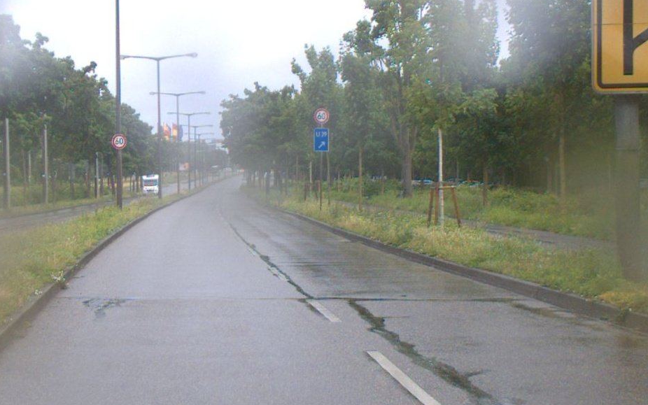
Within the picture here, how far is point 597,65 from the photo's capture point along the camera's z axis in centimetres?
1519

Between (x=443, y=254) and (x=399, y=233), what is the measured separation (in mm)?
3810

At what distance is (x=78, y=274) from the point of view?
18.2 meters

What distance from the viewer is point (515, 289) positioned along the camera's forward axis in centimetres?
1715

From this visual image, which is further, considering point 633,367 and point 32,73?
point 32,73

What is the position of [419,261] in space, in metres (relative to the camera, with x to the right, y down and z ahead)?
(1.94, 1.15, 23.69)

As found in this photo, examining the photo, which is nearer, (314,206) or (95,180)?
(95,180)

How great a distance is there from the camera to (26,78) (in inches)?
2286

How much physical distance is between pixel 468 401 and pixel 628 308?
5.44 metres

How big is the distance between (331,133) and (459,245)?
2408cm

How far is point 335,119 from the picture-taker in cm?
4974

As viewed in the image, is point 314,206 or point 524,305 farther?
point 314,206

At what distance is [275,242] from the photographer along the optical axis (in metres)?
47.0

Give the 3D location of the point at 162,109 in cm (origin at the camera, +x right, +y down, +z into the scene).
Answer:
(-672, -367, 4640)

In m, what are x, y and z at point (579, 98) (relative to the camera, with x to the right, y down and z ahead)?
(3.36, -1.32, 15.34)

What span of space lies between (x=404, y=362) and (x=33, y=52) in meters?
54.0

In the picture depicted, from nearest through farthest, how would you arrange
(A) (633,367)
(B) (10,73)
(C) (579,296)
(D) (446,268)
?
1. (A) (633,367)
2. (C) (579,296)
3. (D) (446,268)
4. (B) (10,73)

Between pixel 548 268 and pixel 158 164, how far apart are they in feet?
103

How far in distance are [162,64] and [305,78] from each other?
24.1 feet

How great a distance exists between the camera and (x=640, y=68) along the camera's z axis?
15.1 m

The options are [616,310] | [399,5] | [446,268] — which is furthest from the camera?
[399,5]

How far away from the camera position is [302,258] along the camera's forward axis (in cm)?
4711

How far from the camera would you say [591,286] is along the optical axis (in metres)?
14.9
